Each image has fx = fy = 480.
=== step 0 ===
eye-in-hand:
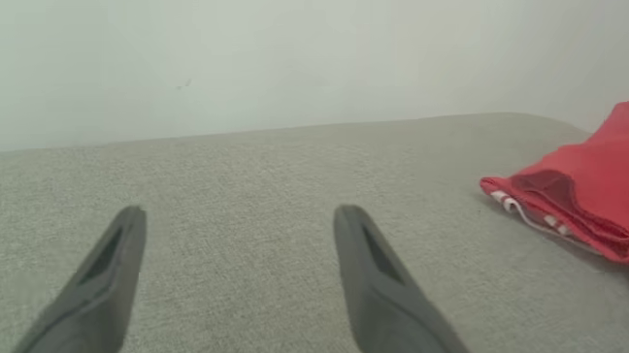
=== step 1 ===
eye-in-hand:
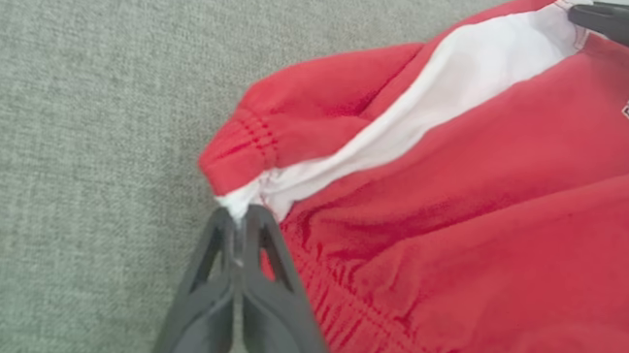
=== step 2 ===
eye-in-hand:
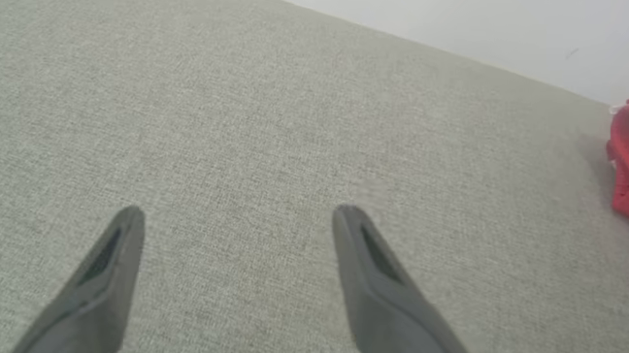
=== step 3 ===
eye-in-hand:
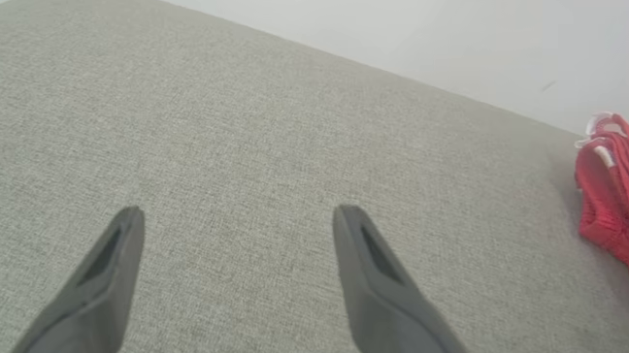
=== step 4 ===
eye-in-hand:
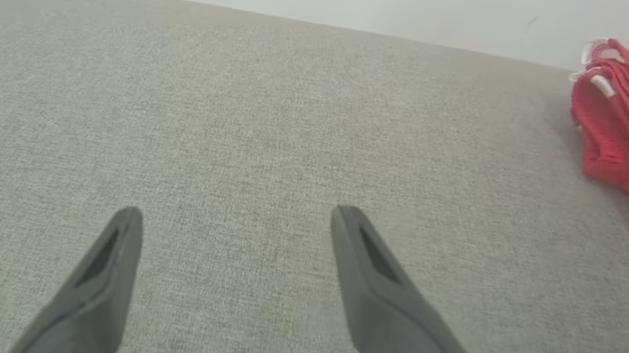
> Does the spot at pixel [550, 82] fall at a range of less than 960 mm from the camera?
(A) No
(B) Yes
(B)
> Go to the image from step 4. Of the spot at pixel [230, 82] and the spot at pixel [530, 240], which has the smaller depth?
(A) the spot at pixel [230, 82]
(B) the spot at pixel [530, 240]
(B)
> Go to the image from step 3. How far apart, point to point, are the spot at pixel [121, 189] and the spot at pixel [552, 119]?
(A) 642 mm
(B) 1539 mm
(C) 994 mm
(A)
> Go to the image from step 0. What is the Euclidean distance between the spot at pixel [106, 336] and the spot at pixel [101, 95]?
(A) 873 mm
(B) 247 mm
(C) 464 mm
(C)
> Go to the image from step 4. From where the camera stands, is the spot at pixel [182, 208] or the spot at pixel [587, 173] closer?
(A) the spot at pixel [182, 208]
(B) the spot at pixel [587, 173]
(A)
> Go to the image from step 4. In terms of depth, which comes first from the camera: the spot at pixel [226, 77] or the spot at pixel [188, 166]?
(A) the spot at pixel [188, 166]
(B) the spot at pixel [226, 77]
(A)
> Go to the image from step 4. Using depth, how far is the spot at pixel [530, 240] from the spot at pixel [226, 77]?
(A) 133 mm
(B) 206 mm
(B)
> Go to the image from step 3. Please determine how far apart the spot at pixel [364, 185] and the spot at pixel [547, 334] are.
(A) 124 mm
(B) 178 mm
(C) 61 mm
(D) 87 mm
(A)
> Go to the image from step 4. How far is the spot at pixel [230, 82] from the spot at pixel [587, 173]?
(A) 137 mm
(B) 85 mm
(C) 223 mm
(C)
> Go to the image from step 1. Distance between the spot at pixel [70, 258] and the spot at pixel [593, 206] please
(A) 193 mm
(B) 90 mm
(A)
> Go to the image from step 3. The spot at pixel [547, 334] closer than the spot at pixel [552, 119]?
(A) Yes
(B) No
(A)
